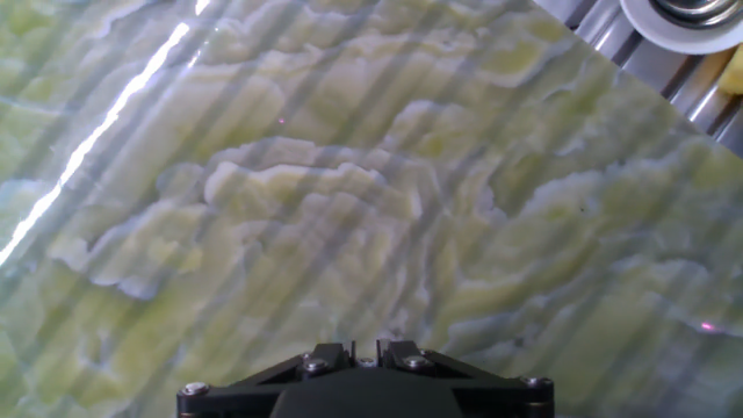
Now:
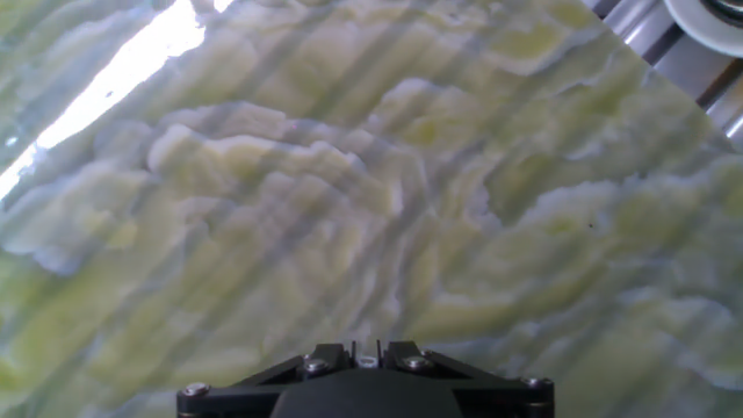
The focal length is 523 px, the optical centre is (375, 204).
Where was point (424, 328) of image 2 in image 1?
[451, 310]
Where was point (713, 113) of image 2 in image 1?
[676, 102]
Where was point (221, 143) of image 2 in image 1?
[263, 173]
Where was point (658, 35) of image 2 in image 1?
[623, 39]
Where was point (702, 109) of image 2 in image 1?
[667, 100]
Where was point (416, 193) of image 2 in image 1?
[431, 198]
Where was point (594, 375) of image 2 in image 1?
[597, 333]
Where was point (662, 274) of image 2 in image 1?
[646, 243]
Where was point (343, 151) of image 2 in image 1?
[366, 169]
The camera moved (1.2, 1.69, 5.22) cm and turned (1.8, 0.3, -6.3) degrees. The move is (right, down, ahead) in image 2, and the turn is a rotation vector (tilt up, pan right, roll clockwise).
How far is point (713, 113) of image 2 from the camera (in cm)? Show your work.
Same point in image 1: (676, 102)
Lens distortion: small
Corrected for the turn = (676, 102) rotated by (-1.8, -0.3, 6.3) degrees = (679, 152)
Parallax in y = 152 - 113 = 39 px
Pixels from centre = 152 - 204 = -52 px
Depth = (focal length · move down - pixels from centre · move ahead) / parallax = (523 · 1.69 - (-52) · 5.22) / 39 = (883.87 - (-271.44)) / 39 = 1155.31 / 39 = 29.6 cm
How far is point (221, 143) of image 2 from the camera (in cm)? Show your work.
Same point in image 1: (263, 173)
Lens distortion: small
Corrected for the turn = (263, 173) rotated by (-1.8, -0.3, 6.3) degrees = (264, 177)
Parallax in x = 264 - 221 = 43 px
Pixels from centre = 264 - 375 = -111 px
Depth = (focal length · move right - pixels from centre · move ahead) / parallax = (523 · 1.2 - (-111) · 5.22) / 43 = (627.6 - (-579.42)) / 43 = 1207.02 / 43 = 28.1 cm
